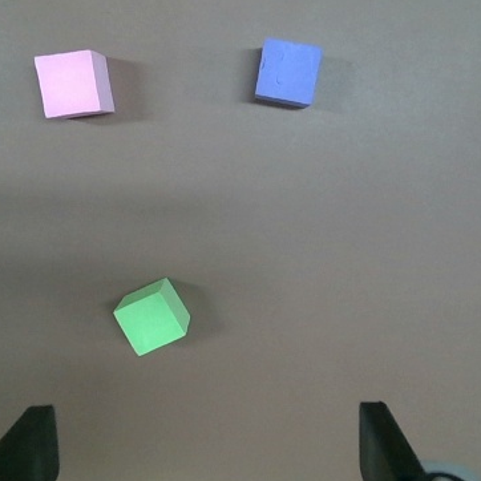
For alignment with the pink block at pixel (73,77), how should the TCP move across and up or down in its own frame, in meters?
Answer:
left: 0.158 metres; up: 0.164 metres
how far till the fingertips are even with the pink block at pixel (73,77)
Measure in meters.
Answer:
0.380 metres
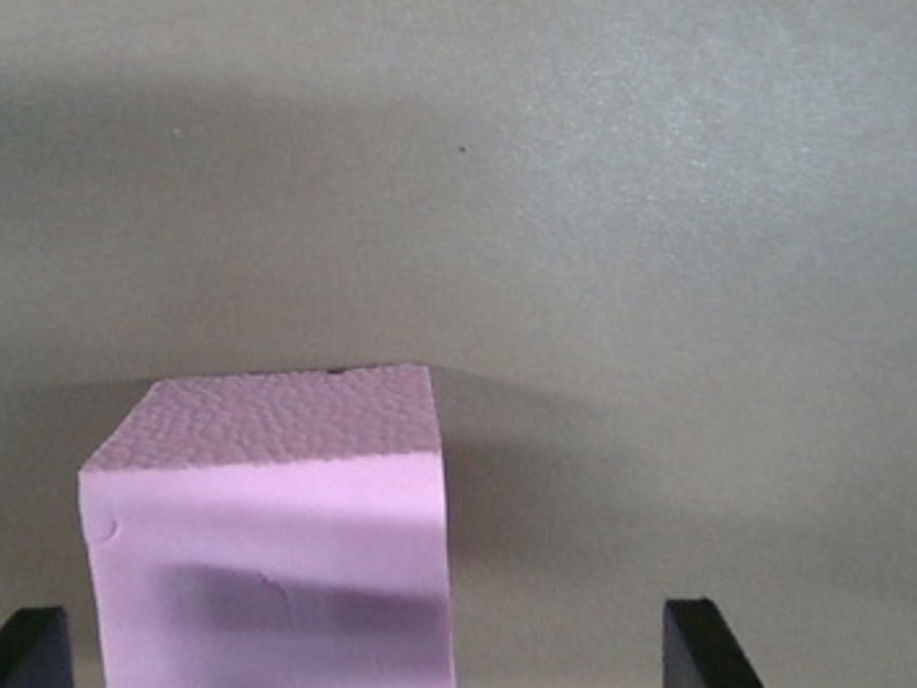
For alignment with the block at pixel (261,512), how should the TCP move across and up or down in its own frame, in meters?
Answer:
left: 0.017 metres; up: 0.020 metres
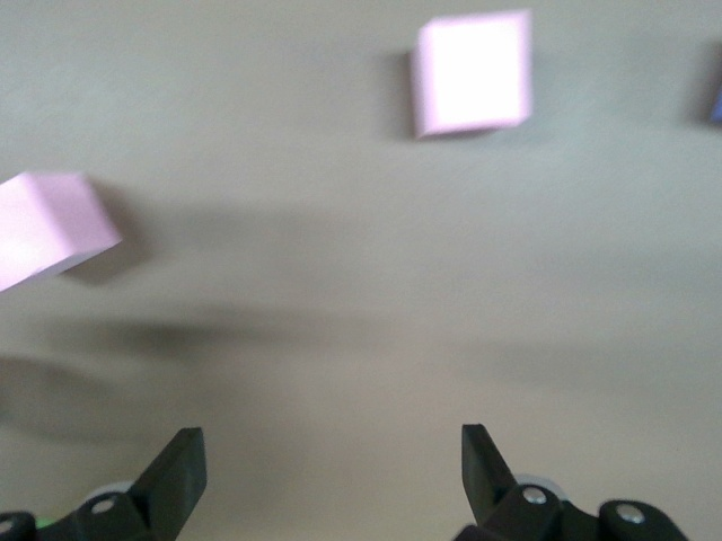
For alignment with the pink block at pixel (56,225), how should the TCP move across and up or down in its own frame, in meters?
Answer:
left: 0.186 metres; up: 0.076 metres
